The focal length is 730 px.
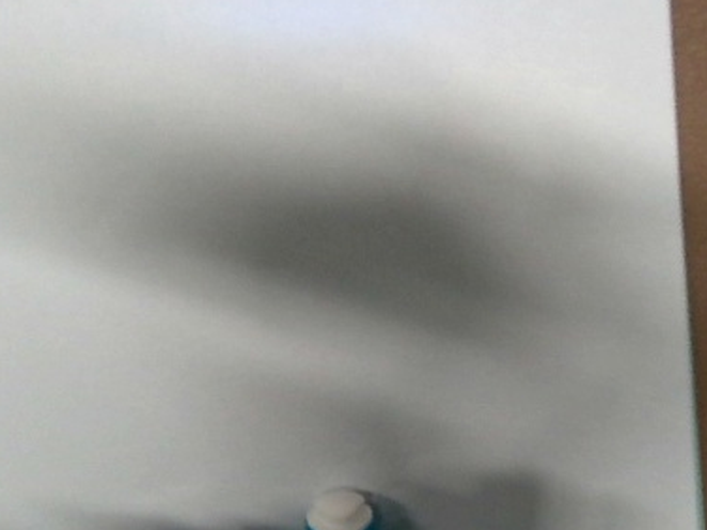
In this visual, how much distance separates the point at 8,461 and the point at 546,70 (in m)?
0.152

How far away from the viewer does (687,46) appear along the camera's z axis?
14.8 cm

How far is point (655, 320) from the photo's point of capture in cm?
15.6

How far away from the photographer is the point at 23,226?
6.50 inches

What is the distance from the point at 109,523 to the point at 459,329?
0.098 m

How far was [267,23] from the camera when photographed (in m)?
0.154

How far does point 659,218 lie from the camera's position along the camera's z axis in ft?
0.501

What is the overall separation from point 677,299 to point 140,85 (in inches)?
4.85

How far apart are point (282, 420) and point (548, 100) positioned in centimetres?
9.1

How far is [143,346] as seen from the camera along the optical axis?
6.60 inches

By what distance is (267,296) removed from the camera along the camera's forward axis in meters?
0.163

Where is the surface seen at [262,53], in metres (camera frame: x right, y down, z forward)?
(-0.018, -0.043, 0.155)

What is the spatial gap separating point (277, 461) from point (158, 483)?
3.0 cm

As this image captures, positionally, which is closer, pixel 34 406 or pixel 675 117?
pixel 675 117

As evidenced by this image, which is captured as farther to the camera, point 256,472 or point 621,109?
point 256,472

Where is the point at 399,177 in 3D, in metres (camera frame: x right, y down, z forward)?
(0.010, -0.018, 0.156)

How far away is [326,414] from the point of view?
0.167 m

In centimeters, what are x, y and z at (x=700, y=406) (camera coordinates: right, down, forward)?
(8.0, 3.3, 16.0)

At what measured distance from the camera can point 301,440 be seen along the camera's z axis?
0.168 m

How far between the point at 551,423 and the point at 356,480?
0.157 feet
